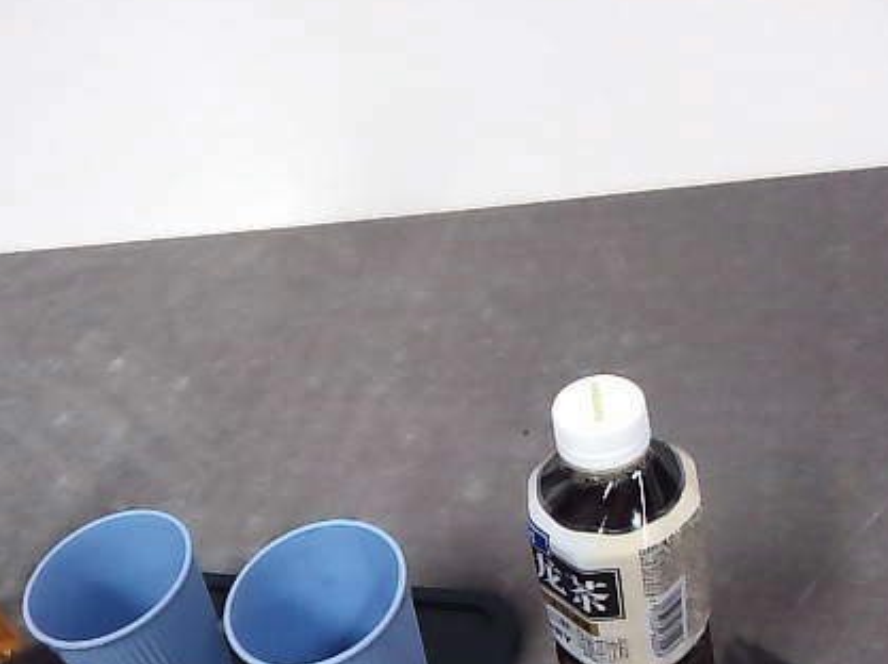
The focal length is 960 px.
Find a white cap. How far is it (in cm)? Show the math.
Position in the image: (601, 433)
Endpoints: (592, 375), (608, 470)
Span in pixels = √((608 − 592)² + (470 − 375)²) = 96 px
Actual span ≈ 3.3 cm
Distance = focal length × actual span / span in pixels = 960 × 3.3 / 96 = 33.0 cm
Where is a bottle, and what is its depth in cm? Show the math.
Position in the image: (620, 567)
Endpoints: (544, 594), (705, 579)
Span in pixels = √((705 − 544)² + (594 − 579)²) = 162 px
Actual span ≈ 5.6 cm
Distance = focal length × actual span / span in pixels = 960 × 5.6 / 162 = 33.2 cm
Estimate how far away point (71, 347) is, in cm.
83.2
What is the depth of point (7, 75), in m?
0.856
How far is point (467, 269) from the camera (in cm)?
76.7
